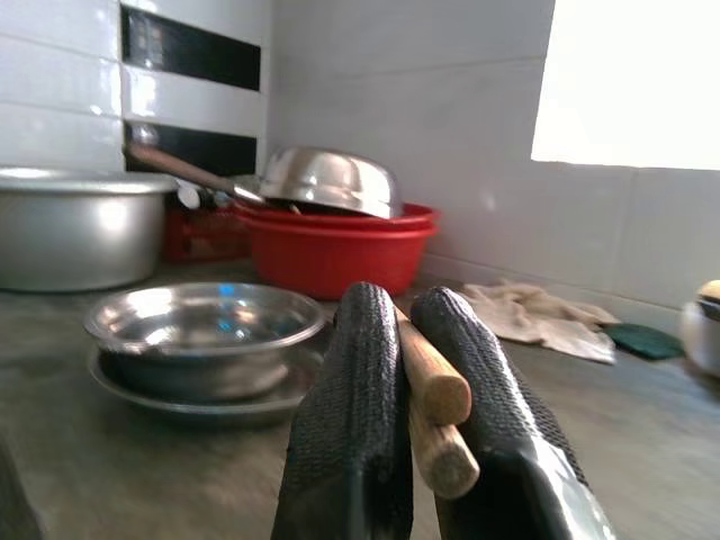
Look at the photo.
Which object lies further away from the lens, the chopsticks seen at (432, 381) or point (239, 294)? Point (239, 294).
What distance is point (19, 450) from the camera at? 0.246m.
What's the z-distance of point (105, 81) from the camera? 0.797m.
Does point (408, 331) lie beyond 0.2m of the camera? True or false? False.
